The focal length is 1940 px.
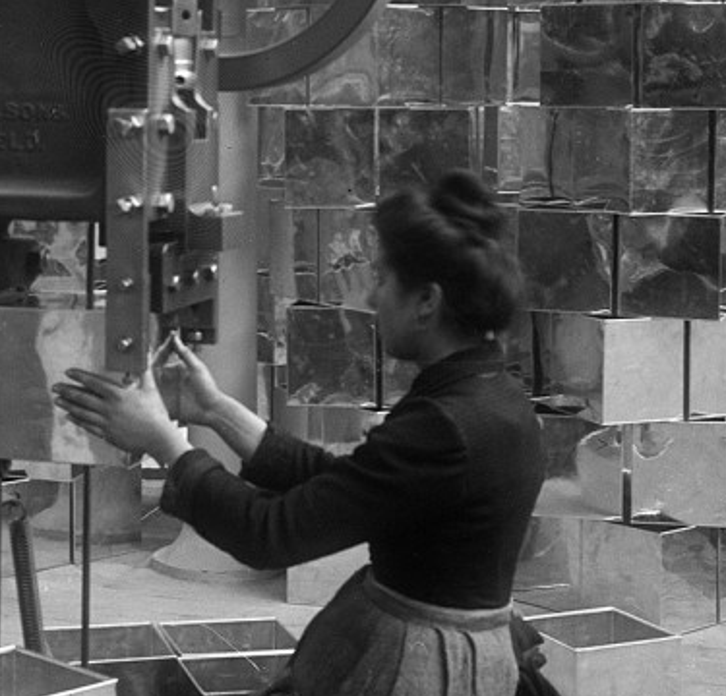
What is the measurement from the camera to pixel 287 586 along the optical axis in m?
4.98

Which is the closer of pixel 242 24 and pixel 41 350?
pixel 41 350

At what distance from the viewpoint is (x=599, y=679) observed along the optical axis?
3464mm

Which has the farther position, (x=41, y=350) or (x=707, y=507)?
(x=707, y=507)

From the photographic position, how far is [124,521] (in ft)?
17.9

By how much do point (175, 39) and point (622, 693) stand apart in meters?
1.76

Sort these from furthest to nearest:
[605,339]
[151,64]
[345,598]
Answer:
[605,339], [345,598], [151,64]

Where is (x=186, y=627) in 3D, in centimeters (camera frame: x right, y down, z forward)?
(-28, 45, 312)

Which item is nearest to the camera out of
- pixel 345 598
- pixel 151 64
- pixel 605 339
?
pixel 151 64

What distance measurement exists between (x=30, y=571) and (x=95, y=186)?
632 mm

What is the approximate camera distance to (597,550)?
15.9 ft

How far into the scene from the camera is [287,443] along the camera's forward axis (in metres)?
2.68

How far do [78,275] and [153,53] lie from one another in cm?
291

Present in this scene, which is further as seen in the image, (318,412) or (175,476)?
(318,412)

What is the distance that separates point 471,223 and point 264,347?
3017mm

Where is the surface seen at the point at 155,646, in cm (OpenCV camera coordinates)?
(-33, 48, 313)

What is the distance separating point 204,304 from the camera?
7.90ft

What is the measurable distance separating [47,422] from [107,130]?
1.25 ft

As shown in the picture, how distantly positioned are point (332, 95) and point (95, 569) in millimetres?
1426

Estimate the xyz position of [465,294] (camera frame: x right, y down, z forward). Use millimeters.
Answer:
(132, -69, 2514)

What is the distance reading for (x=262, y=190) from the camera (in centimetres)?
532

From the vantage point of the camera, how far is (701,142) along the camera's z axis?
15.1ft

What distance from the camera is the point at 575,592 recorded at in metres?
4.85
